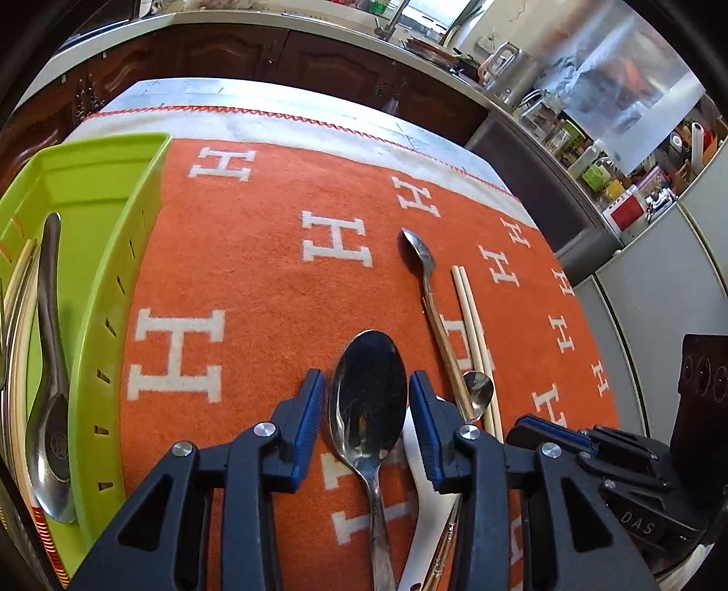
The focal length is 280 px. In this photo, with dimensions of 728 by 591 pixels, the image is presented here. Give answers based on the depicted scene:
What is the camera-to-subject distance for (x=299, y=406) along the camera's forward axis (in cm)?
9.3

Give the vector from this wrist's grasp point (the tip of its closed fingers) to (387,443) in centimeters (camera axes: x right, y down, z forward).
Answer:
(1.2, 2.5, -1.6)

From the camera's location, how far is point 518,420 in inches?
5.73

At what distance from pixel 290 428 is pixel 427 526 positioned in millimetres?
90

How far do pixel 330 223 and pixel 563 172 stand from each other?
0.749 m

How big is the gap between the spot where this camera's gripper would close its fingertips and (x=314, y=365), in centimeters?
2.4

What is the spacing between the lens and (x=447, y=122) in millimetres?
830

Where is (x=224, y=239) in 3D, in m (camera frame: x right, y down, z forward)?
(-0.079, -0.040, 0.144)

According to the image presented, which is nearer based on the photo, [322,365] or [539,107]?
[322,365]

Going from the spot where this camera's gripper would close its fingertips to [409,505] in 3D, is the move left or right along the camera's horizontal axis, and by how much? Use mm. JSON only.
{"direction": "right", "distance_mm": 24}

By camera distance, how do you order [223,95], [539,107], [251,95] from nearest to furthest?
1. [223,95]
2. [251,95]
3. [539,107]

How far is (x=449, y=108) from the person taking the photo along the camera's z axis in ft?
2.537

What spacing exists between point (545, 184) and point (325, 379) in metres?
0.832

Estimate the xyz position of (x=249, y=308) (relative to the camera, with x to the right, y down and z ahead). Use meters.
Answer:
(-0.056, 0.000, 0.131)

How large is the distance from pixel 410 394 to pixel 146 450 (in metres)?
0.117

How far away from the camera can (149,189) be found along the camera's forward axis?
98 millimetres

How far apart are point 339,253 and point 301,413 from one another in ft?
0.363

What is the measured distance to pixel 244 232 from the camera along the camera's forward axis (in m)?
0.152

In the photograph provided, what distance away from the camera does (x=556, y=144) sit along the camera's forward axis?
68.7 cm

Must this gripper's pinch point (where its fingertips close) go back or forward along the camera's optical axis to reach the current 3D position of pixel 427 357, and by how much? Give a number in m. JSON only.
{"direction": "forward", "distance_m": 0.032}

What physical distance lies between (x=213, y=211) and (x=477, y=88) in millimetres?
1245

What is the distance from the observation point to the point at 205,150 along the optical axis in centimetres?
17.1

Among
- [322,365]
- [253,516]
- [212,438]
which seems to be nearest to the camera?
[253,516]

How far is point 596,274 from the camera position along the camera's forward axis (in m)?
0.525

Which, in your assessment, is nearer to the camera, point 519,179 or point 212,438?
point 212,438

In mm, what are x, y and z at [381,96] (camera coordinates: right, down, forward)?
(59, -682, 709)
